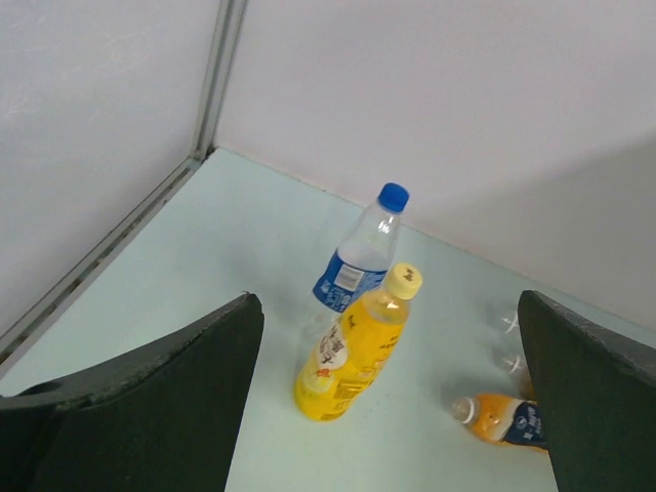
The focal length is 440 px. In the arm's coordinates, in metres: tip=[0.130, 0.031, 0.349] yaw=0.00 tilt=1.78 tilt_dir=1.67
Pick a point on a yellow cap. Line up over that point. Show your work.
Yellow cap: at (405, 277)
Going straight down, the gripper lands: below the image
Error right in the image ~ 0.072 m
Error up in the image ~ 0.181 m
Image right, in the arm's axes = (cos(yaw), sin(yaw)) = (cos(0.00), sin(0.00)) = (1.000, 0.000)
Image up, in the arm's axes = (-sin(yaw), cos(yaw)) = (0.000, 1.000)
Move = error right * image right + error up * image up = 0.072 * (1.000, 0.000) + 0.181 * (0.000, 1.000) = (0.072, 0.181) m
Goal = tip + move = (0.130, 0.031) + (0.072, 0.181) = (0.202, 0.212) m
Length of the move = sqrt(0.072**2 + 0.181**2) = 0.195 m
Lined up before the move (within 0.02 m)? 0.195 >= 0.02, so no
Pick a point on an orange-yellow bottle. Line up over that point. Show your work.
Orange-yellow bottle: at (354, 349)
Going straight down, the gripper lands: below the image
Error right in the image ~ 0.057 m
Error up in the image ~ 0.160 m
Image right, in the arm's axes = (cos(yaw), sin(yaw)) = (cos(0.00), sin(0.00)) = (1.000, 0.000)
Image up, in the arm's axes = (-sin(yaw), cos(yaw)) = (0.000, 1.000)
Move = error right * image right + error up * image up = 0.057 * (1.000, 0.000) + 0.160 * (0.000, 1.000) = (0.057, 0.160) m
Goal = tip + move = (0.130, 0.031) + (0.057, 0.160) = (0.187, 0.191) m
Length of the move = sqrt(0.057**2 + 0.160**2) = 0.170 m
Lined up before the move (within 0.02 m)? 0.170 >= 0.02, so no
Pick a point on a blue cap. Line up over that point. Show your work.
Blue cap: at (393, 199)
Going straight down, the gripper lands: below the image
Error right in the image ~ 0.054 m
Error up in the image ~ 0.280 m
Image right, in the arm's axes = (cos(yaw), sin(yaw)) = (cos(0.00), sin(0.00)) = (1.000, 0.000)
Image up, in the arm's axes = (-sin(yaw), cos(yaw)) = (0.000, 1.000)
Move = error right * image right + error up * image up = 0.054 * (1.000, 0.000) + 0.280 * (0.000, 1.000) = (0.054, 0.280) m
Goal = tip + move = (0.130, 0.031) + (0.054, 0.280) = (0.184, 0.311) m
Length of the move = sqrt(0.054**2 + 0.280**2) = 0.285 m
Lined up before the move (within 0.02 m)? 0.285 >= 0.02, so no
